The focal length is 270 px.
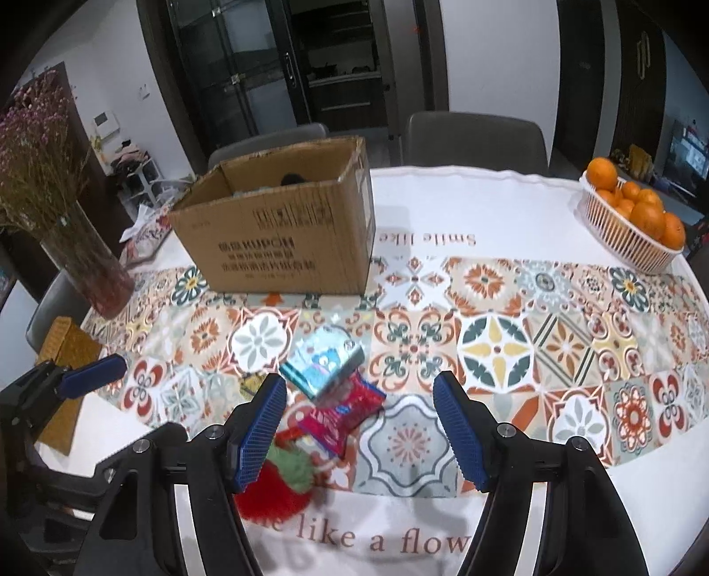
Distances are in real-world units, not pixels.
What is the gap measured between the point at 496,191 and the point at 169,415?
25.34 inches

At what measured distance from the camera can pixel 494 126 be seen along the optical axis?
1.603 feet

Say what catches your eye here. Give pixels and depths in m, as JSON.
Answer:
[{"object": "worktop", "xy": [509, 208], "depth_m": 0.407}]

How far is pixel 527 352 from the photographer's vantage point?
25.0 centimetres

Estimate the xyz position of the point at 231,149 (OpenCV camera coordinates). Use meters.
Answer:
(-0.338, -0.414, 0.585)

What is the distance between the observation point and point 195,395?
10.87 inches

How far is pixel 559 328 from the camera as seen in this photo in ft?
0.846

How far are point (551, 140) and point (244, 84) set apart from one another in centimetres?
167.5

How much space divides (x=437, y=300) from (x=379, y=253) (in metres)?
0.110

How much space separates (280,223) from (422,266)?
0.189m

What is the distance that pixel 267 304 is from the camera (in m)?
0.348

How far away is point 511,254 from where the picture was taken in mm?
339

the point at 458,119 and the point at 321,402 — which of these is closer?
the point at 321,402

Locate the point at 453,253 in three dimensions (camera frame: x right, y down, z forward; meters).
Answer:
(0.130, -0.071, 0.354)

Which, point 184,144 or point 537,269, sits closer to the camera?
point 537,269

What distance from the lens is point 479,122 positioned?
49.2cm

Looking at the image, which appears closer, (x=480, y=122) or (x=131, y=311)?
(x=131, y=311)

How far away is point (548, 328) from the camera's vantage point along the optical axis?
10.26 inches
